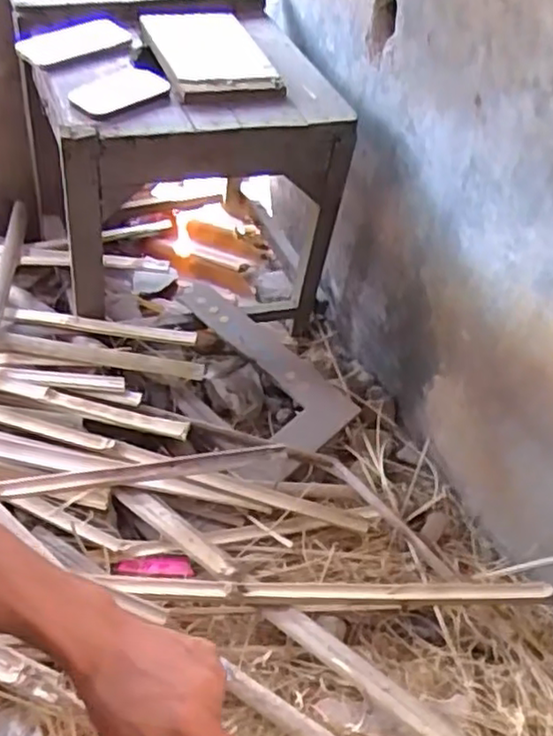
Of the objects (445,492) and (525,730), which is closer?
(525,730)

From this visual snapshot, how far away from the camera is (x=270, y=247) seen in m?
1.490

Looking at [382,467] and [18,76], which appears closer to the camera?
[382,467]

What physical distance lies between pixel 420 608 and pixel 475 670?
3.77 inches

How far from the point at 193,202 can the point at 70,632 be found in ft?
3.936

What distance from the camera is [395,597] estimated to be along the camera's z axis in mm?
871

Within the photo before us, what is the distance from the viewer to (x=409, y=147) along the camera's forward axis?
1009mm

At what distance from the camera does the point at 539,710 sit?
32.10 inches

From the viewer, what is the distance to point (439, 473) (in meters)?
1.095

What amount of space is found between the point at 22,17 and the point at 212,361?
2.145 feet

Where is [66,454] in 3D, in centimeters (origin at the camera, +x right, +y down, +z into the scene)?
(-30.3, 12.6, 98.9)

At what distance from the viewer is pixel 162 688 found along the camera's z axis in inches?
16.72

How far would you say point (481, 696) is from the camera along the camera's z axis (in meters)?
0.832

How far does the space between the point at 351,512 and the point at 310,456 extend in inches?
4.15

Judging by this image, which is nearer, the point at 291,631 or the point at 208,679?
the point at 208,679

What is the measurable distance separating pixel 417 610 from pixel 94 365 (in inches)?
23.76

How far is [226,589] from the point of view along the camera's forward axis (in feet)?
2.832

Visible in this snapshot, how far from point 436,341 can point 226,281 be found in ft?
1.780

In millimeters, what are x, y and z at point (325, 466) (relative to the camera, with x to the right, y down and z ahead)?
(75, 151, 1065)

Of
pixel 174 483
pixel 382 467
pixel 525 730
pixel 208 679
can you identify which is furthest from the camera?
pixel 382 467

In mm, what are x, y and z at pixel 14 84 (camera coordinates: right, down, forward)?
(-449, -487, 1195)

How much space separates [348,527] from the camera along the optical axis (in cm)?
98.5

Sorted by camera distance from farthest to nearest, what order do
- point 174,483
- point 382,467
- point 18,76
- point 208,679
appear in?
point 18,76 > point 382,467 > point 174,483 > point 208,679
